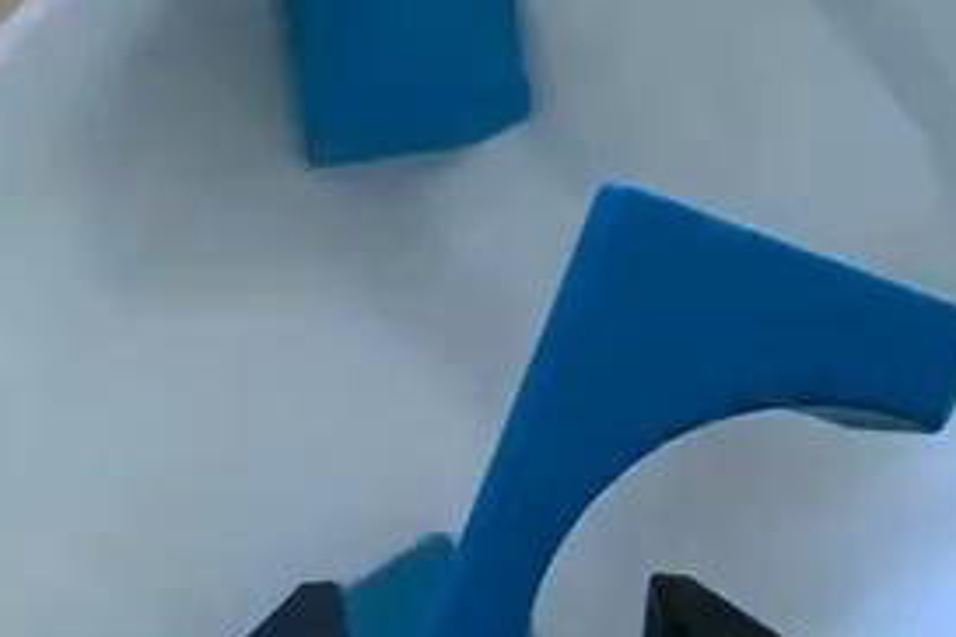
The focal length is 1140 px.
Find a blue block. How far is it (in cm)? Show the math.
Pixel: (411, 82)
Opposite edges: (288, 47), (517, 19)
Size in pixels = sqrt((517 - 288)**2 + (47 - 19)**2) = 231 px
Physical size ~ 3.2 cm
Distance = focal length * physical size / size in pixels = 1140 * 3.2 / 231 = 15.8 cm
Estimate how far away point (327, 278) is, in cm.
18.7
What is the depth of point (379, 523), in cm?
19.5
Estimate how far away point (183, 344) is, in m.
0.184
